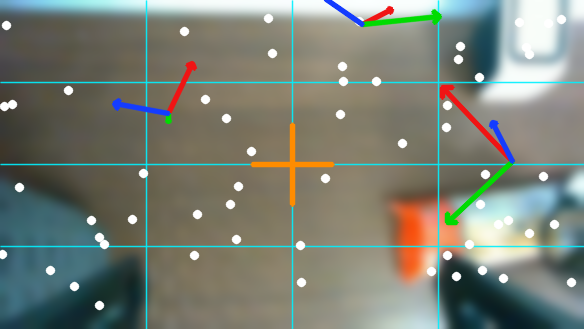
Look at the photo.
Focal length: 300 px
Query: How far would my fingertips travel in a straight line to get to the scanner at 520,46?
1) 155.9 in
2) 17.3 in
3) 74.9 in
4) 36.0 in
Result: 2
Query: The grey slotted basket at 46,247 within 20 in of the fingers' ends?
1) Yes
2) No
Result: 1
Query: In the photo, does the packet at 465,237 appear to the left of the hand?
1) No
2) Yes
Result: 1
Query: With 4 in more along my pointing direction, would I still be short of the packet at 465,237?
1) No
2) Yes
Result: 2
